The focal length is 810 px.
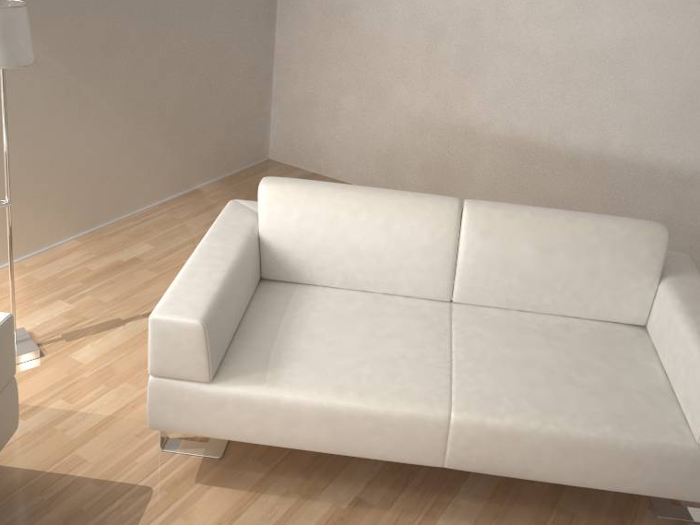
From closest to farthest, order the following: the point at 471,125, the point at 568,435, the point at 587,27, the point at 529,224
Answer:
the point at 568,435 < the point at 529,224 < the point at 587,27 < the point at 471,125

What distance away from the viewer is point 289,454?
2.78 m

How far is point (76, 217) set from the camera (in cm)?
397

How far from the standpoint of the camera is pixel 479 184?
176 inches

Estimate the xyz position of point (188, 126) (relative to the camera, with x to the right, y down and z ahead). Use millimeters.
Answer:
(-892, -744, 4441)

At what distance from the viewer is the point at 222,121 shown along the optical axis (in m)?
4.68

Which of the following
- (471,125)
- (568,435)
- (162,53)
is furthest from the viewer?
(471,125)

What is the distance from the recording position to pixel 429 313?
284 centimetres

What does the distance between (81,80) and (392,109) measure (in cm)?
173

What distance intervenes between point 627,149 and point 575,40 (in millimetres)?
606

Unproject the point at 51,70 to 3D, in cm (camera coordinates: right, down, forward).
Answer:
(-132, -84, 354)

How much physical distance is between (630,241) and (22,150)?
2.56 metres

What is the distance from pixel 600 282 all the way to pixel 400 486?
3.14 ft

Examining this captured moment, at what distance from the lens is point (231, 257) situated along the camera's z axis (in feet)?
8.86

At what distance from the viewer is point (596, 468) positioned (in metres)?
2.41

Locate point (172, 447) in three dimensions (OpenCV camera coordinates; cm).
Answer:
(-57, 58, 276)

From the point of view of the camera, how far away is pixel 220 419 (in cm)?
249

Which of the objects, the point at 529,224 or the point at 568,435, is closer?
the point at 568,435

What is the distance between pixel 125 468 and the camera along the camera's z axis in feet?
8.78

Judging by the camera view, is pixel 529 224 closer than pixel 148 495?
No

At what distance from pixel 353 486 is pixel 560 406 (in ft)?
2.29

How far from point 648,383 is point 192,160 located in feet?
9.38

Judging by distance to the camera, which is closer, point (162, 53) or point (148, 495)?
point (148, 495)
